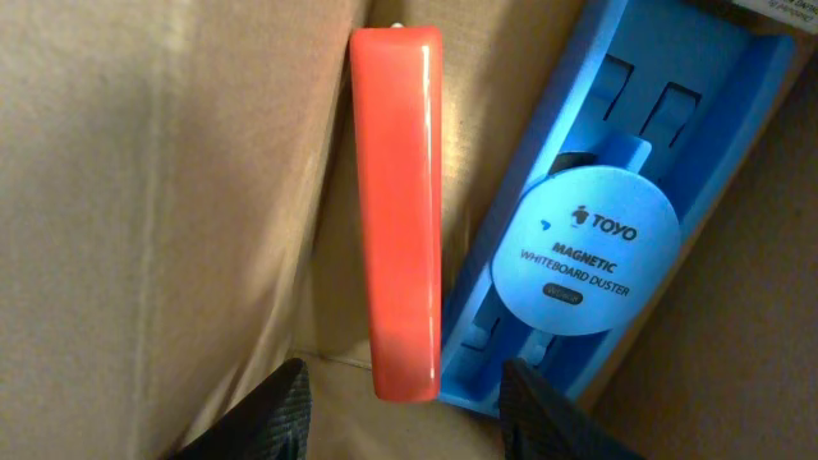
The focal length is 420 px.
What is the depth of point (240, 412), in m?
0.068
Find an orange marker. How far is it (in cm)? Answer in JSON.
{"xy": [396, 53], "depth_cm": 9.4}
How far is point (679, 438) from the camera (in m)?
0.130
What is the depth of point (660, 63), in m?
0.116
